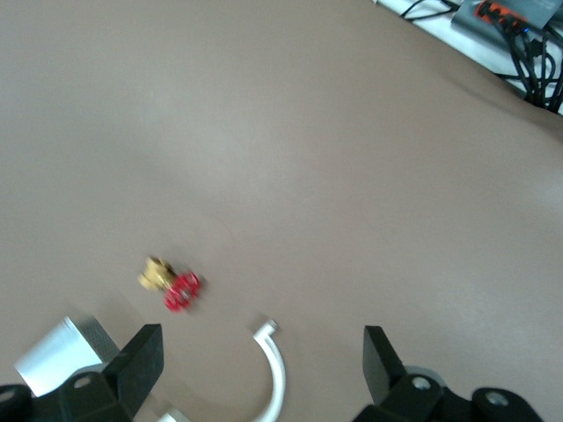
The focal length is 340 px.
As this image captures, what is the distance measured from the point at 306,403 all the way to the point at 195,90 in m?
0.435

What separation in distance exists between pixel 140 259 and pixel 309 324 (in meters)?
0.242

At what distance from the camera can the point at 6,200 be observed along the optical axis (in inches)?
19.03

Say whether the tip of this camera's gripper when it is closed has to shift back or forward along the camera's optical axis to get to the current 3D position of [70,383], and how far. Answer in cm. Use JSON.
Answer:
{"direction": "back", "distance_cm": 6.1}

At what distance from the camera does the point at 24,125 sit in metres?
0.484

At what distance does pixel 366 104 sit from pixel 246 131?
0.159 metres

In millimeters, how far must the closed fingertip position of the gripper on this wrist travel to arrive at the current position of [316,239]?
279

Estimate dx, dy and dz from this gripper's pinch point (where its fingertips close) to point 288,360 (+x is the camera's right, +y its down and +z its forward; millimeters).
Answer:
(16, 125, 271)

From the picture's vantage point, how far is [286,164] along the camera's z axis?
444mm

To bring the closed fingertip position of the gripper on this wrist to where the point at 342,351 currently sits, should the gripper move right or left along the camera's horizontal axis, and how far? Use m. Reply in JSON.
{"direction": "right", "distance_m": 0.084}

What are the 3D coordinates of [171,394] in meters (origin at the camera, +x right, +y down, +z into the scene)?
(-0.150, 0.239, 0.450)

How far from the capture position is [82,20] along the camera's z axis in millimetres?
480

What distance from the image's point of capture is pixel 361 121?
1.428 ft

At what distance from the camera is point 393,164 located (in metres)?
0.429

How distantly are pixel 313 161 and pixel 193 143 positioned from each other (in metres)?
0.162

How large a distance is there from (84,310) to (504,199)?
0.568 meters

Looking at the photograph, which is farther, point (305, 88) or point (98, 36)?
point (98, 36)

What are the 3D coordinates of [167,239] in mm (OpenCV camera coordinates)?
(-157, 33, 457)

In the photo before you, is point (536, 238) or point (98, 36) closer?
point (536, 238)

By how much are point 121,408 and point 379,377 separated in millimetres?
85

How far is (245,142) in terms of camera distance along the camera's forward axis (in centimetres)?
45.0

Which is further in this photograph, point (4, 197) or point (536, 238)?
point (4, 197)

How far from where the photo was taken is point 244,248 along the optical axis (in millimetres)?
446

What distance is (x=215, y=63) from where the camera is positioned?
45.8 centimetres

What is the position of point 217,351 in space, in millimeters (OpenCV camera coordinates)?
(-87, 179, 445)
